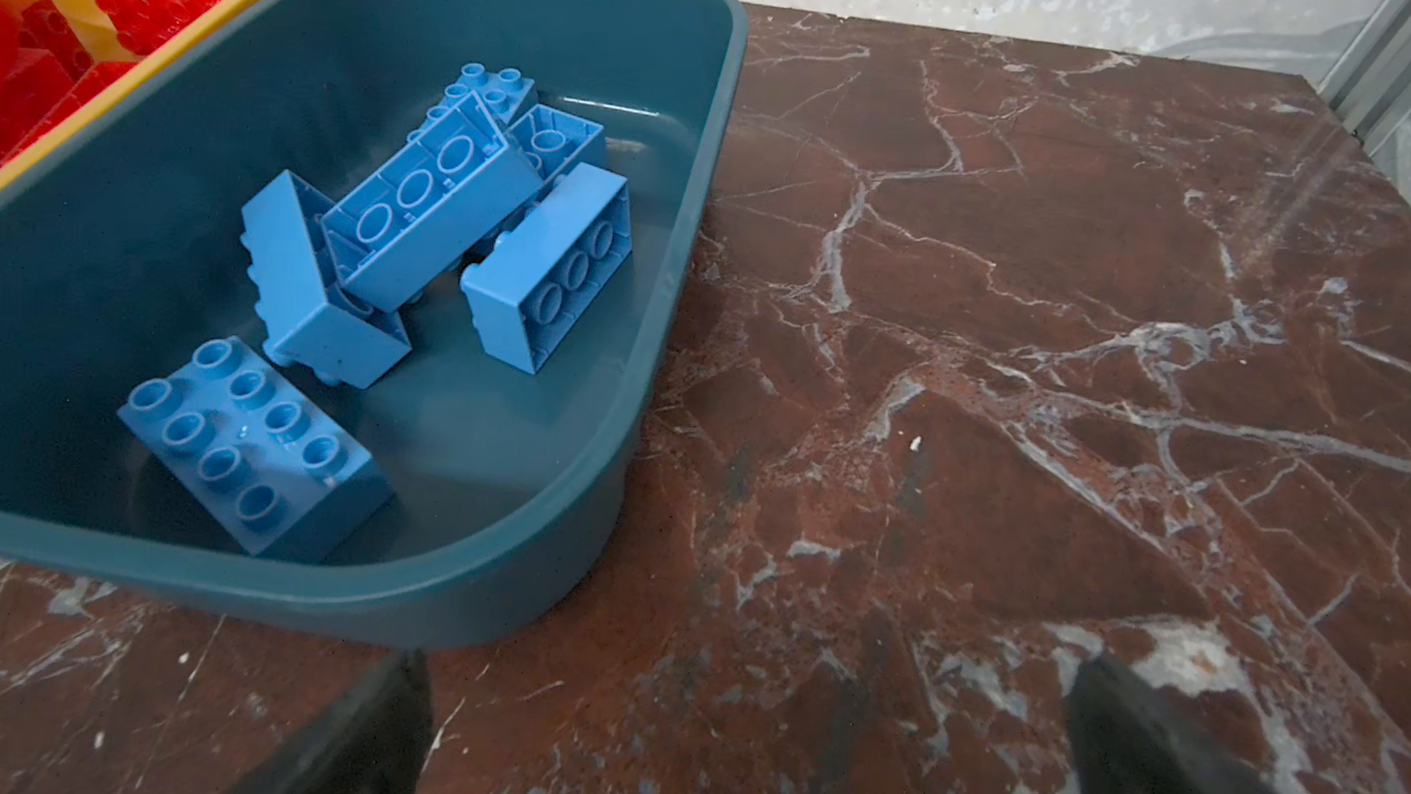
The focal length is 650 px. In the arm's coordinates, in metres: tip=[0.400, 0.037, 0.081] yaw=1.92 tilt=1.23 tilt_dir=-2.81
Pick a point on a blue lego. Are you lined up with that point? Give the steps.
Blue lego: pixel (271, 467)
Going straight down, the gripper lands at: (711, 792)
Gap right in the image ≈ -0.114 m
Gap up in the image ≈ 0.061 m
Image right, in the arm's axes = (cos(yaw), sin(yaw)) = (cos(1.92), sin(1.92)) = (-0.342, 0.940)
Image up, in the arm's axes = (-sin(yaw), cos(yaw)) = (-0.940, -0.342)
Move = gap right × image right + gap up × image up = -0.114 × (-0.342, 0.940) + 0.061 × (-0.940, -0.342) = (-0.018, -0.128) m
Target = tip + move = (0.400, 0.037) + (-0.018, -0.128) = (0.382, -0.091) m
Distance to move = √((-0.018)² + (-0.128)²) = 0.129 m
Lined up (within 0.02 m)? 0.129 ≥ 0.02, so no
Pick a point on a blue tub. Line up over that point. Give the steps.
Blue tub: pixel (71, 294)
Going straight down, the gripper lands at: (711, 792)
Gap right in the image ≈ -0.170 m
Gap up in the image ≈ 0.093 m
Image right, in the arm's axes = (cos(yaw), sin(yaw)) = (cos(1.92), sin(1.92)) = (-0.342, 0.940)
Image up, in the arm's axes = (-sin(yaw), cos(yaw)) = (-0.940, -0.342)
Move = gap right × image right + gap up × image up = -0.170 × (-0.342, 0.940) + 0.093 × (-0.940, -0.342) = (-0.029, -0.192) m
Target = tip + move = (0.400, 0.037) + (-0.029, -0.192) = (0.371, -0.155) m
Distance to move = √((-0.029)² + (-0.192)²) = 0.194 m
Lined up already (within 0.02 m)? 0.194 ≥ 0.02, so no
